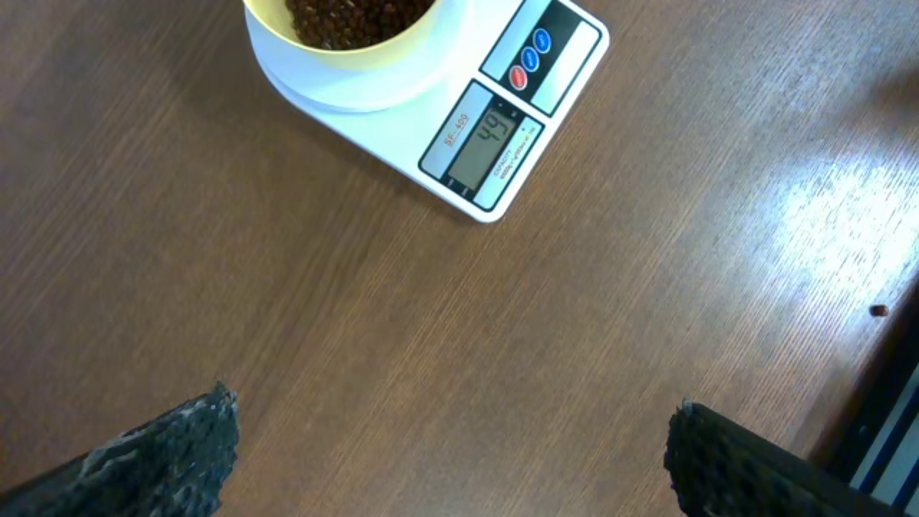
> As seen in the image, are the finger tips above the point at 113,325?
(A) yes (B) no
(B) no
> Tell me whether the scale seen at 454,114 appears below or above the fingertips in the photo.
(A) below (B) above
(B) above
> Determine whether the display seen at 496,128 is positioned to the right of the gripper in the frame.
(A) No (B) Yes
(B) Yes
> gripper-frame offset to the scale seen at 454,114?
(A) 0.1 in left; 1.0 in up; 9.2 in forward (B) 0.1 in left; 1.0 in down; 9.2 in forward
(A) 0.1 in left; 1.0 in up; 9.2 in forward
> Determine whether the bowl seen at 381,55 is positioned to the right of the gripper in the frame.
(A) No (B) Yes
(A) No
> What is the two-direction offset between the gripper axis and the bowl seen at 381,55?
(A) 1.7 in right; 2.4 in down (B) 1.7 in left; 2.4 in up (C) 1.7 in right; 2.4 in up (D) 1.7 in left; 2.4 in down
(B) 1.7 in left; 2.4 in up
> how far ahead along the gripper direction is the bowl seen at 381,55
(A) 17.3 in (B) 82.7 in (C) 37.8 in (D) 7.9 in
(D) 7.9 in
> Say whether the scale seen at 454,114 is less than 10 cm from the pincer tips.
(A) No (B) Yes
(A) No
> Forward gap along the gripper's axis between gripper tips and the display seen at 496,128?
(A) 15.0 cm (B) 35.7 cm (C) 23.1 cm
(C) 23.1 cm
